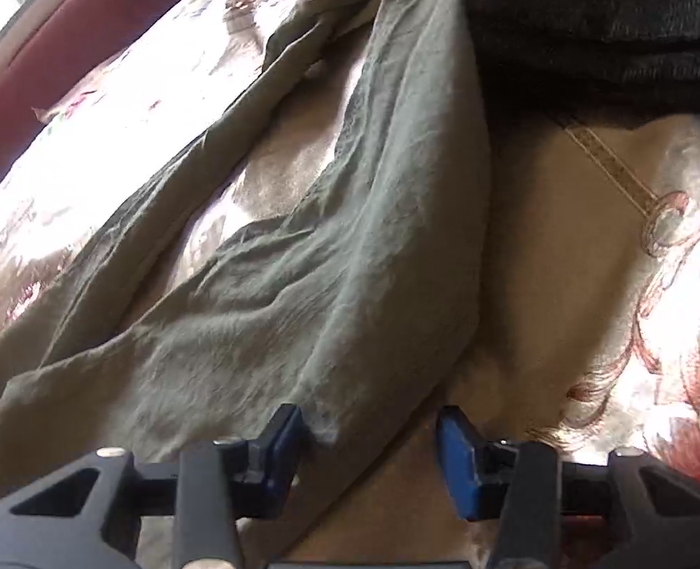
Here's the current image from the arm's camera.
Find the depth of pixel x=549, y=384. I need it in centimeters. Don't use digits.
fifteen centimetres

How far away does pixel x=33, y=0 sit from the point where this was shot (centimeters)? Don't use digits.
one hundred seventy-six centimetres

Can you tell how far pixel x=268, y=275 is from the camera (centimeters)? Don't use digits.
twenty-four centimetres

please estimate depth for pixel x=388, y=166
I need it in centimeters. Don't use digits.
eighteen centimetres

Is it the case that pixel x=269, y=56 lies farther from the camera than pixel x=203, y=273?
yes

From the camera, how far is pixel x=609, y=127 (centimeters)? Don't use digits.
seventeen centimetres

